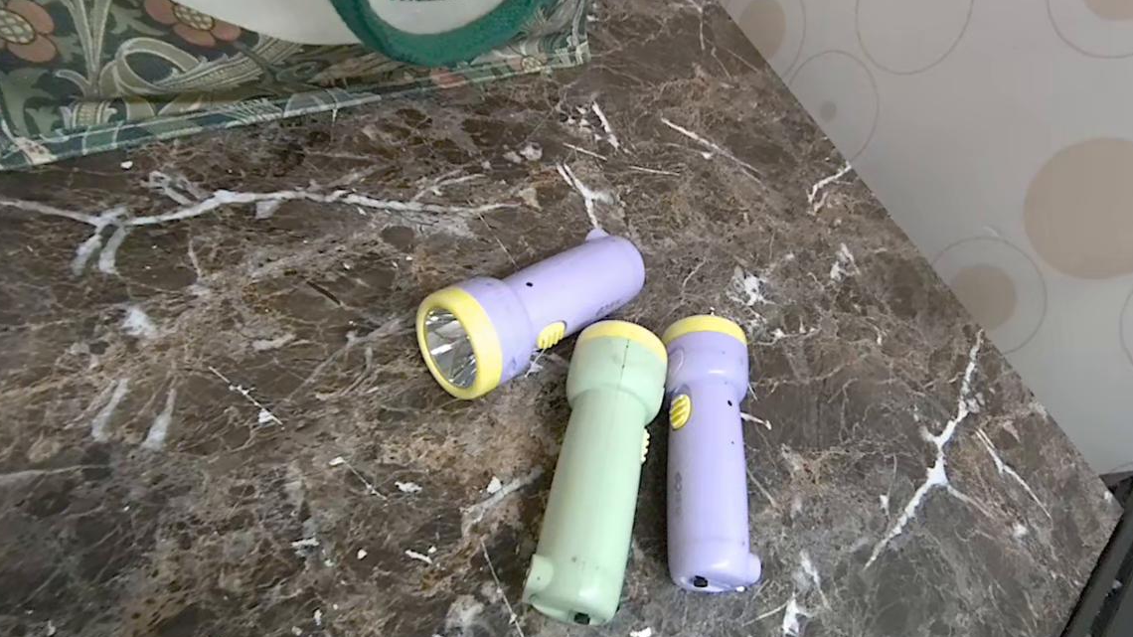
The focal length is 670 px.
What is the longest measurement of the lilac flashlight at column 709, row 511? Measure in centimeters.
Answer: 12.2
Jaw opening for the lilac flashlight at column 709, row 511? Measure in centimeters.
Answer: 3.5
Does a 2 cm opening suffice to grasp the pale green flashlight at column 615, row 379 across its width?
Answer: No.
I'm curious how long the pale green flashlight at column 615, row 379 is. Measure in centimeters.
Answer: 12.0
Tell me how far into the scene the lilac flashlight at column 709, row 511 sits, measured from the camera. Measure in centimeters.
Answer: 29.0
